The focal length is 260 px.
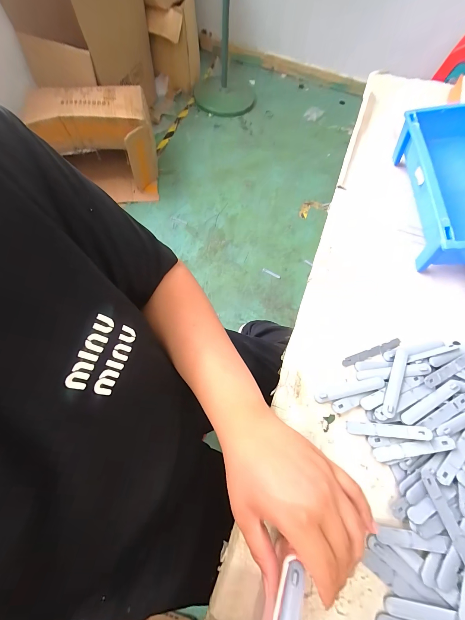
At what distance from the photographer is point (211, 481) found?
526 millimetres

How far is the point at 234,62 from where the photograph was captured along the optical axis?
6.503ft

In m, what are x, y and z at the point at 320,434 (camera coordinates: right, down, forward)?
(0.111, 0.157, 0.322)

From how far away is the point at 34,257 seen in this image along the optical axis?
0.592 feet

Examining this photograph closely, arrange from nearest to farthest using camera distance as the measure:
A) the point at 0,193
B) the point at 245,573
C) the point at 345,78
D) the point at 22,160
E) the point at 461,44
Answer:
1. the point at 0,193
2. the point at 22,160
3. the point at 245,573
4. the point at 461,44
5. the point at 345,78

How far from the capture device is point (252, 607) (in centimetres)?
25.6

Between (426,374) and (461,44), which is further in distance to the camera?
(461,44)

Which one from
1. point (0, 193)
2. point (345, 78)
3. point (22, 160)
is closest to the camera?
point (0, 193)

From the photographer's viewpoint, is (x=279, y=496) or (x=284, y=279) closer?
(x=279, y=496)

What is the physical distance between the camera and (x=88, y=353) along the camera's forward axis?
21.5 cm

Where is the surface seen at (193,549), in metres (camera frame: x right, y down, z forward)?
(-0.068, 0.421, 0.449)

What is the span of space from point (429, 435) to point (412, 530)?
0.333ft

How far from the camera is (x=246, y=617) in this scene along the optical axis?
0.253m

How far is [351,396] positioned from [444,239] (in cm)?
24.3

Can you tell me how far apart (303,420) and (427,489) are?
14.6cm

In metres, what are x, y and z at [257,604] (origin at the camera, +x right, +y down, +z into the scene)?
(0.025, 0.296, 0.257)

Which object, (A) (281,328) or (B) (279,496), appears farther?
(A) (281,328)

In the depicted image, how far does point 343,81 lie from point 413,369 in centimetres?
180.5

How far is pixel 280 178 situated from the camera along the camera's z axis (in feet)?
4.716

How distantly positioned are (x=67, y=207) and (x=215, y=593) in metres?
0.400

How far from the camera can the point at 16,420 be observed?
0.177m

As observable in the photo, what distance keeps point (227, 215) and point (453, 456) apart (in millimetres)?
1307

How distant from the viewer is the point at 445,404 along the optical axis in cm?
32.3
